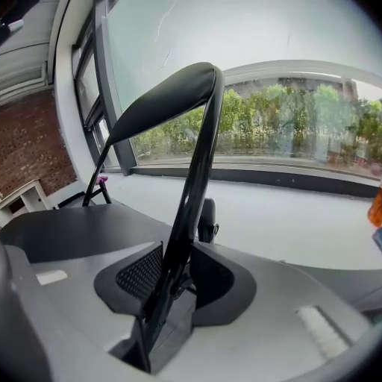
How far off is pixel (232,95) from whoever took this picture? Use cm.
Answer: 35.3 centimeters
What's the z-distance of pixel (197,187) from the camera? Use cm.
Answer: 9.3 centimeters
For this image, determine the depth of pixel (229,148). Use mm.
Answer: 473 millimeters
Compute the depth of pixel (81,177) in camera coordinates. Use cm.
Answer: 105.6 centimeters
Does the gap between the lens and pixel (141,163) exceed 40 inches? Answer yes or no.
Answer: no
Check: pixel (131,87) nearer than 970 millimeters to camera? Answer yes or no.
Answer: yes
